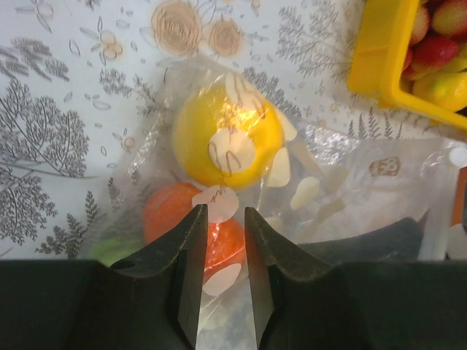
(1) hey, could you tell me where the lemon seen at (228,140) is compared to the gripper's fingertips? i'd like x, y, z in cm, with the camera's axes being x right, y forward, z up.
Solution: (0.2, 2.6, 4.1)
